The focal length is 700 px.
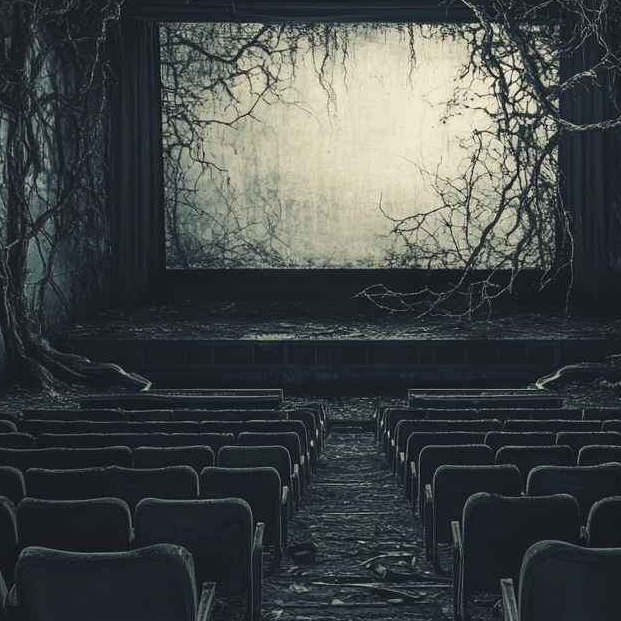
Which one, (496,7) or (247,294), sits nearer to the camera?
(496,7)

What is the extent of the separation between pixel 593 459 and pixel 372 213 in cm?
754

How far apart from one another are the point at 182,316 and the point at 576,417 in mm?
6217

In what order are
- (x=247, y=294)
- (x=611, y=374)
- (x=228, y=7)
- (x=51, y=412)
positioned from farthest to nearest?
1. (x=247, y=294)
2. (x=228, y=7)
3. (x=611, y=374)
4. (x=51, y=412)

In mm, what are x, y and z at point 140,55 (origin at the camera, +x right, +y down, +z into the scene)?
(-2600, -3908, 10440)

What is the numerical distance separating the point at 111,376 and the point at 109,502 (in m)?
5.88

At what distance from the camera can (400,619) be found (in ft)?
9.05

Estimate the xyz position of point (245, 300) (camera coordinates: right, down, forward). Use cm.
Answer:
(-102, -18, 1112)

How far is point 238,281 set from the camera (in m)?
11.1

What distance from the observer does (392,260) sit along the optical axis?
1065cm

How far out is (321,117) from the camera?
10409mm

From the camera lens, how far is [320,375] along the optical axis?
8431mm

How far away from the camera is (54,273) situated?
9.32 meters

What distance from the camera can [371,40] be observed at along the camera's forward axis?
10.2 m

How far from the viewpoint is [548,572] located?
2.02 m

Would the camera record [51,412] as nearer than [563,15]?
Yes

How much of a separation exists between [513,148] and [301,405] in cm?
509

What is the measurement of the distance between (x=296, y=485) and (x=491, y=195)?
23.6 feet

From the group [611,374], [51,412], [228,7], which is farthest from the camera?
[228,7]

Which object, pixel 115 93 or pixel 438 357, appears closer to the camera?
pixel 438 357

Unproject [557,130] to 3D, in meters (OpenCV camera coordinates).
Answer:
(3.36, -2.45, 9.14)

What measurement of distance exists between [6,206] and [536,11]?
7.65m

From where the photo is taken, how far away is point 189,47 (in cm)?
1050
